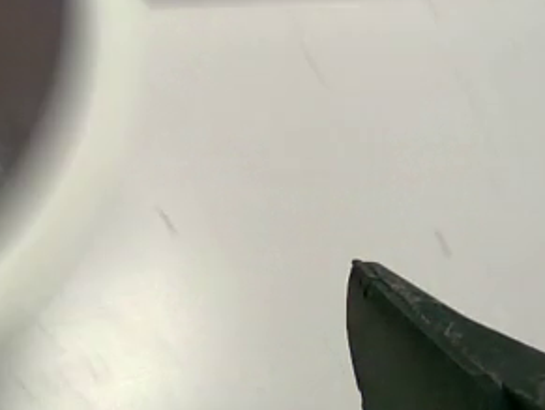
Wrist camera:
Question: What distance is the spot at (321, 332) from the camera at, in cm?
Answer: 49.3 centimetres

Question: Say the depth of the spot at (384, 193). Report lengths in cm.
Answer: 54.5 centimetres

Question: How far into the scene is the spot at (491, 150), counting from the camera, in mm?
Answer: 593 millimetres

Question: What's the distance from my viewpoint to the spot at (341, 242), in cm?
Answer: 51.9 centimetres

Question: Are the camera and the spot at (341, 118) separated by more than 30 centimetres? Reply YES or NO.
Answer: YES

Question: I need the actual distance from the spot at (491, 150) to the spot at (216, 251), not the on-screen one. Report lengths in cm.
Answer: 24.2 centimetres

